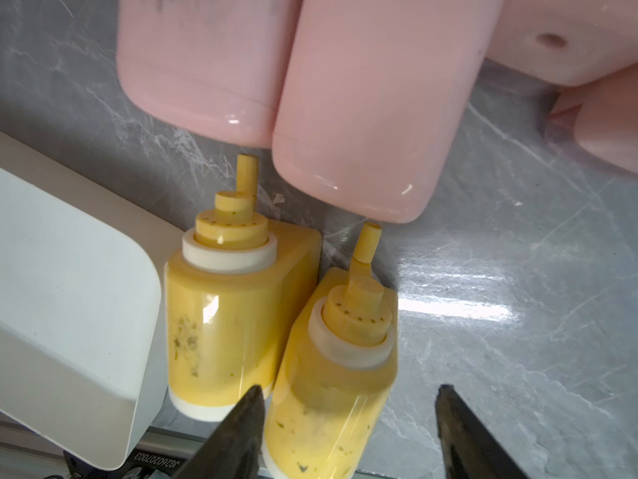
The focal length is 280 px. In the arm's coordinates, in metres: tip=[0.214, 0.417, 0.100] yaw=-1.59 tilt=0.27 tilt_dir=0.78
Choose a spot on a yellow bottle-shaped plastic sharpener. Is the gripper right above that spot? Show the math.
Yellow bottle-shaped plastic sharpener: pixel (242, 272)
Spot straight below the gripper: (353, 398)
Offset right in the picture ≈ -0.044 m
Offset up in the picture ≈ 0.036 m
Picture right, in the arm's axes = (cos(yaw), sin(yaw)) = (cos(-1.59), sin(-1.59)) = (-0.019, -1.000)
Picture up, in the arm's axes = (-sin(yaw), cos(yaw)) = (1.000, -0.019)
Move = offset right · picture right + offset up · picture up = -0.044 · (-0.019, -1.000) + 0.036 · (1.000, -0.019) = (0.037, 0.043) m
Target = tip + move = (0.214, 0.417) + (0.037, 0.043) = (0.251, 0.460) m
Length of the move = √(0.037² + 0.043²) = 0.057 m
Lined up (within 0.02 m)? 0.057 ≥ 0.02, so no
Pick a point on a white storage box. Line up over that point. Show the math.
White storage box: pixel (66, 252)
Spot straight below the gripper: (353, 398)
Offset right in the picture ≈ -0.236 m
Offset up in the picture ≈ 0.008 m
Picture right, in the arm's axes = (cos(yaw), sin(yaw)) = (cos(-1.59), sin(-1.59)) = (-0.019, -1.000)
Picture up, in the arm's axes = (-sin(yaw), cos(yaw)) = (1.000, -0.019)
Move = offset right · picture right + offset up · picture up = -0.236 · (-0.019, -1.000) + 0.008 · (1.000, -0.019) = (0.012, 0.236) m
Target = tip + move = (0.214, 0.417) + (0.012, 0.236) = (0.226, 0.653) m
Length of the move = √(0.012² + 0.236²) = 0.236 m
Already lined up (within 0.02 m)? 0.236 ≥ 0.02, so no
